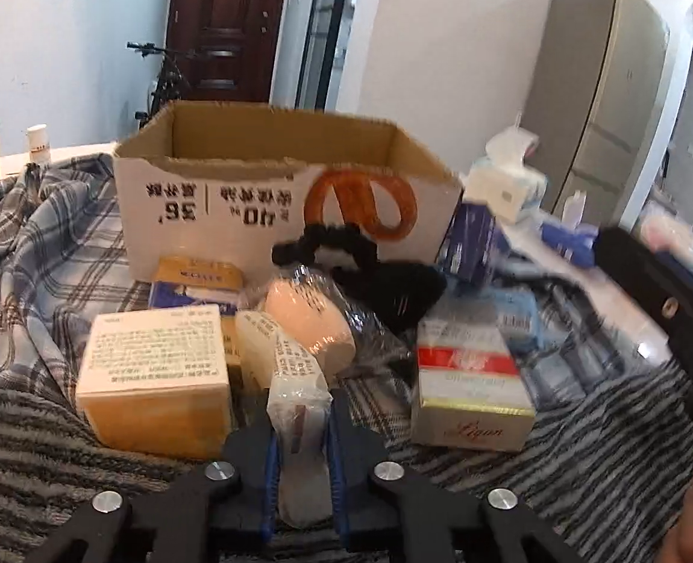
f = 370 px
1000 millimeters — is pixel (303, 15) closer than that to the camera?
No.
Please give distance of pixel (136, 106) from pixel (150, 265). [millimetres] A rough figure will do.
2814
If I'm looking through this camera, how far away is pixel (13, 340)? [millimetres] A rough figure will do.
136
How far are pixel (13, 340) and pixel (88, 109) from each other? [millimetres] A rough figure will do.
1793
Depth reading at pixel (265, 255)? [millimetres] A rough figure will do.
228
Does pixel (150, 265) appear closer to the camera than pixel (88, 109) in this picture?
Yes.
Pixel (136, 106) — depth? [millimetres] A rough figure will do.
2248
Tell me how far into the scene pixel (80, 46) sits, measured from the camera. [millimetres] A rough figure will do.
1043
